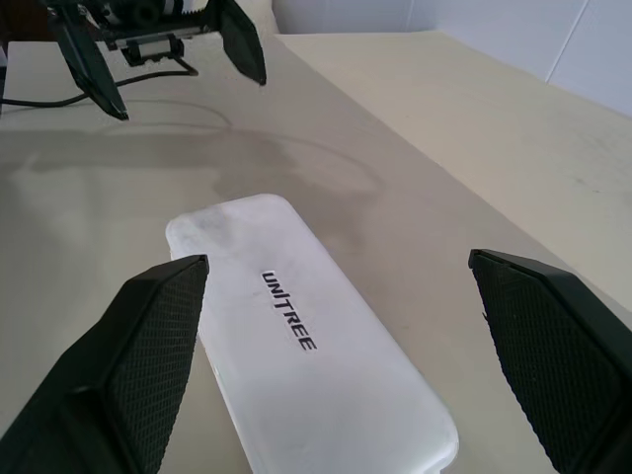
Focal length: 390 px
From the viewpoint of this photo, point 625,152 is 0.466 meters away.
Seen from the camera, point 608,429 lies at a depth of 0.059 meters.
Point 612,375 has a depth from the camera of 0.058 meters.
